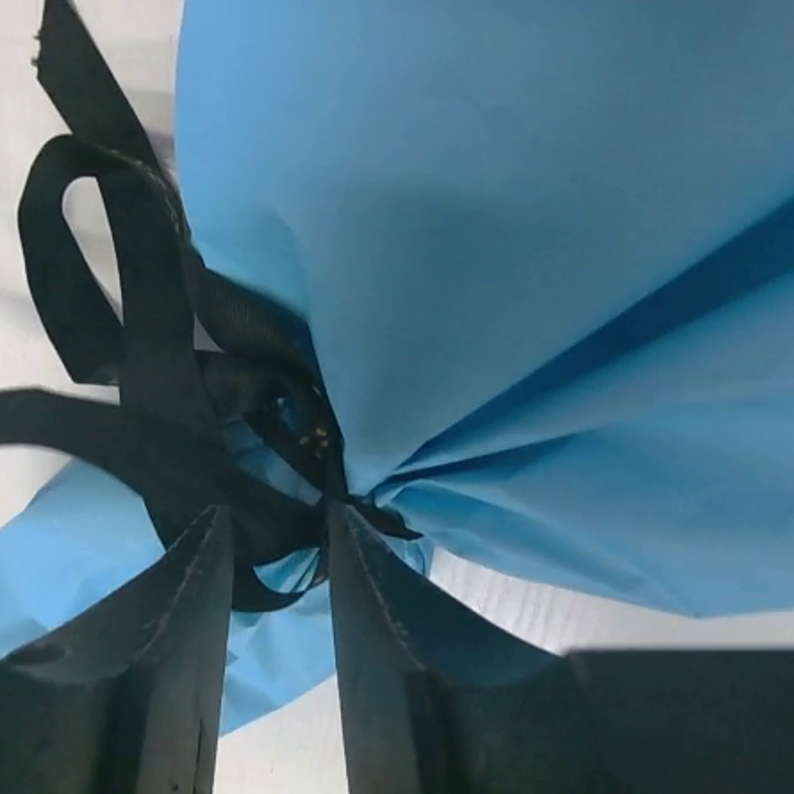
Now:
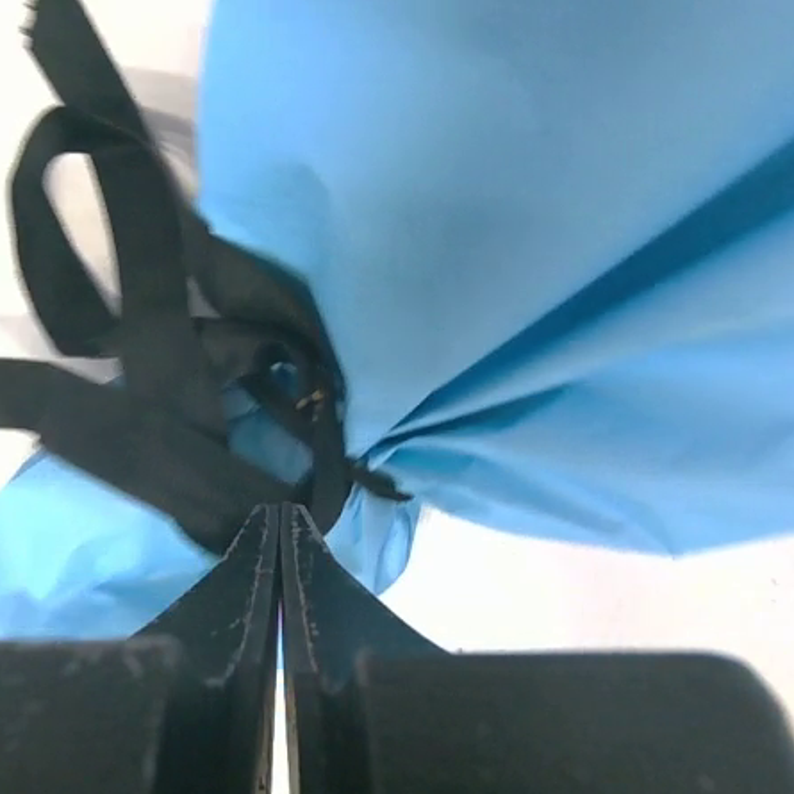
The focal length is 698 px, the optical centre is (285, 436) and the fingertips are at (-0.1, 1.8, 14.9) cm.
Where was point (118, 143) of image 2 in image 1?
[122, 169]
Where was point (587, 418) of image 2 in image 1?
[599, 471]
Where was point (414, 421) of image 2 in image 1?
[420, 462]
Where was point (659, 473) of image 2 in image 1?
[677, 532]
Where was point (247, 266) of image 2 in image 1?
[242, 301]
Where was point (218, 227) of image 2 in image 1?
[210, 261]
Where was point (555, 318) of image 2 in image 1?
[559, 366]
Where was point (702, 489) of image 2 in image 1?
[721, 552]
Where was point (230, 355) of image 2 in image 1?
[233, 388]
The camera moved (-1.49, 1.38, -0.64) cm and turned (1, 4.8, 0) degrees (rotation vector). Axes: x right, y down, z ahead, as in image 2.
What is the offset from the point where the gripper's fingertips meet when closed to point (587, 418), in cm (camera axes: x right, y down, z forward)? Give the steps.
In image 1: (599, 471)
Lens distortion: small
Without the rotation = (599, 471) rotated by (-1, -4.8, 0) degrees = (531, 482)
Shift in y = 482 - 418 = 64 px
Pixels from centre = 482 - 436 = 46 px
Depth = (focal length · move down - pixels from centre · move ahead) / shift = (698 · 1.38 - 46 · (-0.64)) / 64 = (963.24 - (-29.44)) / 64 = 992.68 / 64 = 15.5 cm
Right of the camera = (x - centre x) · depth / focal length = (587 - 285) · 15.5 / 698 = 6.7 cm
Down from the camera = (y - centre y) · depth / focal length = (418 - 436) · 15.5 / 698 = -0.4 cm
From the fingertips = (right, down, depth) - fingertips = (6.7, -0.4, 15.5) - (-0.1, 1.8, 14.9) = (6.8, -2.2, 0.6) cm
Between the fingers? no
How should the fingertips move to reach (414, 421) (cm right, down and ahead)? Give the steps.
In image 1: (420, 462)
Lens distortion: small
Without the rotation = (420, 462) rotated by (-1, -4.8, 0) degrees = (360, 474)
Shift in x = 360 - 414 = -54 px
Pixels from centre = 360 - 285 = 75 px
Depth = (focal length · move right - pixels from centre · move ahead) / shift = (698 · (-1.49) - 75 · (-0.64)) / (-54) = (-1040.02 - (-48)) / (-54) = -992.02 / (-54) = 18.4 cm
Right of the camera = (x - centre x) · depth / focal length = (414 - 285) · 18.4 / 698 = 3.4 cm
Down from the camera = (y - centre y) · depth / focal length = (421 - 436) · 18.4 / 698 = -0.4 cm
From the fingertips = (right, down, depth) - fingertips = (3.4, -0.4, 18.4) - (-0.1, 1.8, 14.9) = (3.5, -2.2, 3.5) cm
Between the fingers? no
